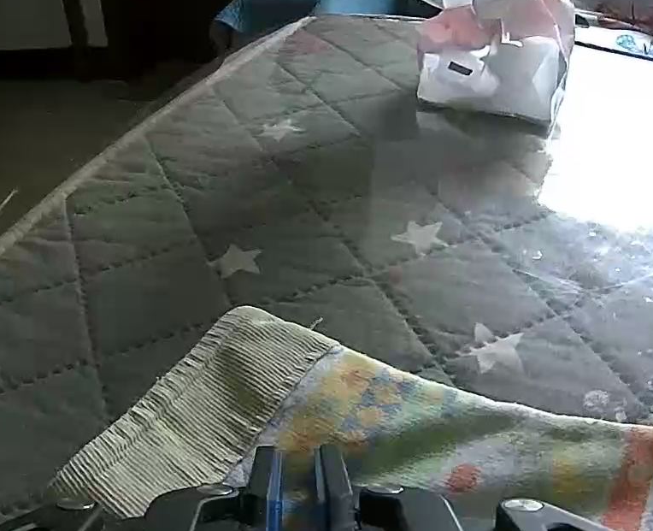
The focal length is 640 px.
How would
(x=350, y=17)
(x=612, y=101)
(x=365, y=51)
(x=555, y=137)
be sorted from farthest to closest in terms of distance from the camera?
(x=350, y=17)
(x=365, y=51)
(x=612, y=101)
(x=555, y=137)

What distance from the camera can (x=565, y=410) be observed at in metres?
0.189

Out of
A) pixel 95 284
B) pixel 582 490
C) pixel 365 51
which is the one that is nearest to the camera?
pixel 582 490

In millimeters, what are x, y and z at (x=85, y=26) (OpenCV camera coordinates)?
(-979, -997, 2352)

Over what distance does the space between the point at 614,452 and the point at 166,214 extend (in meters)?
0.215

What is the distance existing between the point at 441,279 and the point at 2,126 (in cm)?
241.7

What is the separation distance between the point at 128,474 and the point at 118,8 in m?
2.479

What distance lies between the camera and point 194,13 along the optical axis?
92.14 inches

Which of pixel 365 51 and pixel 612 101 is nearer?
pixel 612 101

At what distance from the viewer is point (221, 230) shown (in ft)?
0.907

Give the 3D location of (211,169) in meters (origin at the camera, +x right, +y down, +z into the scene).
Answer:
(-0.059, -0.050, 0.322)

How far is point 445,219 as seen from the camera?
278mm

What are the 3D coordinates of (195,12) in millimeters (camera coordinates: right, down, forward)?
(-508, -1008, 2337)

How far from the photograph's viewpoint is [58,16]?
2.337m

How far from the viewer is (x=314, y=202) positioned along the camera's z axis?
0.958 ft

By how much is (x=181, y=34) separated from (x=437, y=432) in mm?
2508

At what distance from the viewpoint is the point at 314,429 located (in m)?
0.184

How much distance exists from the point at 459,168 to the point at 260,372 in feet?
0.549

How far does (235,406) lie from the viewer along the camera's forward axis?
0.630 feet

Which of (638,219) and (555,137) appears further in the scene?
(555,137)

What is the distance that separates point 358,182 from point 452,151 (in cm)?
6.1

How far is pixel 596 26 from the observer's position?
139.3 cm

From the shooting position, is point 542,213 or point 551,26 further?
point 551,26
